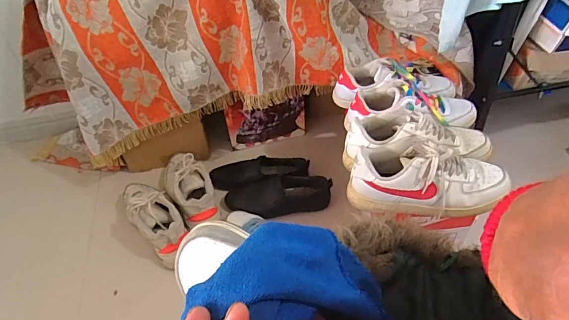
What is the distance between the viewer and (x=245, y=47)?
0.769 metres

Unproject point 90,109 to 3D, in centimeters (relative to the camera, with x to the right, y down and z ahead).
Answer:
(-40.7, -10.6, 81.0)

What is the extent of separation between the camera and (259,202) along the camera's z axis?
0.887 m

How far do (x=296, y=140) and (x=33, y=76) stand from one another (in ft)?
2.096

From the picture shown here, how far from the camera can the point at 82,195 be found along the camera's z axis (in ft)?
3.040

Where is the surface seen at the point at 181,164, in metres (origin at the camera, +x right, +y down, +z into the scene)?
(-0.234, 0.010, 0.879)

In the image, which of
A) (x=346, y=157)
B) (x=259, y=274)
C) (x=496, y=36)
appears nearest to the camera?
(x=259, y=274)

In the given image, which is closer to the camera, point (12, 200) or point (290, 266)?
point (290, 266)

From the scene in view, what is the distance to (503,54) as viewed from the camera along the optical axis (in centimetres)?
80.7

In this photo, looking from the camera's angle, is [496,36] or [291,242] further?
[496,36]

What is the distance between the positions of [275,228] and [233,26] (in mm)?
572

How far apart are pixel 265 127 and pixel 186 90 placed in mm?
242

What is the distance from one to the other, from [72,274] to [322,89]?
0.672 metres

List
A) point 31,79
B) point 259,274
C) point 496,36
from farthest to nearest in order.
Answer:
point 31,79
point 496,36
point 259,274

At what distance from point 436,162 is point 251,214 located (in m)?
0.420

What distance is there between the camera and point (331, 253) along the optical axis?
11.31 inches

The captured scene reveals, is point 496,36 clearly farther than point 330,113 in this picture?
No

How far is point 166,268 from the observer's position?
80.5 centimetres

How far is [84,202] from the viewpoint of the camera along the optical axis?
0.912 meters

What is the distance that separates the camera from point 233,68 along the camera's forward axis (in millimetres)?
826

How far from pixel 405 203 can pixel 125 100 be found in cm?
61.0

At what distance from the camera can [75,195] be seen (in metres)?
0.926

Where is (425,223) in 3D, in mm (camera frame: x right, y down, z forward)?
(263, 118, 723)
